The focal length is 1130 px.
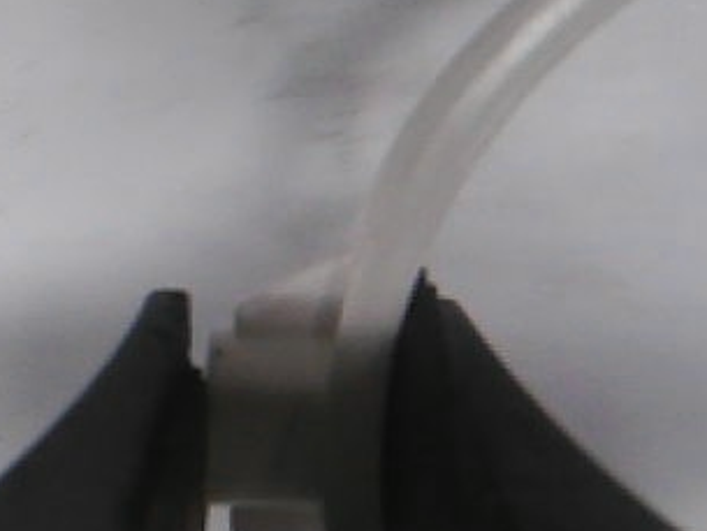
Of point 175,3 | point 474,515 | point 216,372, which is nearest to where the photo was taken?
point 474,515

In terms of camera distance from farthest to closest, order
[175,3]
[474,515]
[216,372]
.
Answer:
[175,3]
[216,372]
[474,515]

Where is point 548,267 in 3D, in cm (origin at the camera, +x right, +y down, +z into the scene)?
(3.2, 0.0, 18.8)

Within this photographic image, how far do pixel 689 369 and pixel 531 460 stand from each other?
10.8cm

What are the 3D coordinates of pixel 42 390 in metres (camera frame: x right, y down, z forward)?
(-0.050, 0.020, 0.185)

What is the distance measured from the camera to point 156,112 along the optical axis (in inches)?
7.02

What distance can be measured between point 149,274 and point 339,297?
0.06m

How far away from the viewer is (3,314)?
7.19 inches

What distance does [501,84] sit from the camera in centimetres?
12.4

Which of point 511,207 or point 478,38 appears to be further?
point 511,207

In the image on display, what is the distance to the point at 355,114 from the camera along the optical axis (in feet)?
0.59

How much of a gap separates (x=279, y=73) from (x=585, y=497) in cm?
10.7

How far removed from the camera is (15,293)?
18.2 cm

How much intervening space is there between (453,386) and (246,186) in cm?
8.5

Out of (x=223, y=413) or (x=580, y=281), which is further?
(x=580, y=281)

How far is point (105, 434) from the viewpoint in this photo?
9.4 cm

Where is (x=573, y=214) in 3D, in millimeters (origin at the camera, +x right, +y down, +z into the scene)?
(36, -8, 187)

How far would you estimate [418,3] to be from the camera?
178 millimetres

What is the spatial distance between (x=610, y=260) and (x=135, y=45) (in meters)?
0.08

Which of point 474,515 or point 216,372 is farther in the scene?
point 216,372

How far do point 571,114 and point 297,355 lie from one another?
7.9 cm

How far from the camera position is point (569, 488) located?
0.290ft

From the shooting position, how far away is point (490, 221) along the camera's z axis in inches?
7.32
